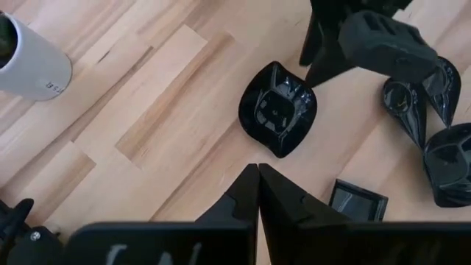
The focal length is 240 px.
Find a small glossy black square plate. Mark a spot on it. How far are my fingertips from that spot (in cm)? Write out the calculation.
Where the fingertips would meet: pixel (259, 176), depth ≈ 11.0 cm
Small glossy black square plate: pixel (355, 202), depth ≈ 27.1 cm
Forward = object depth − fingertip depth = 27.1 − 11.0 = 16.1 cm
Right of the fingertips ≈ 12.5 cm
Down from the fingertips ≈ 5.8 cm
Straight-line distance = √(forward² + right² + down²) = √(16.1² + 12.5² + 5.8²) = 21.2 cm
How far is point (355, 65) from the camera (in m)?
0.15
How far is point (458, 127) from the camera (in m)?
0.27
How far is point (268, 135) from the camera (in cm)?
26.8
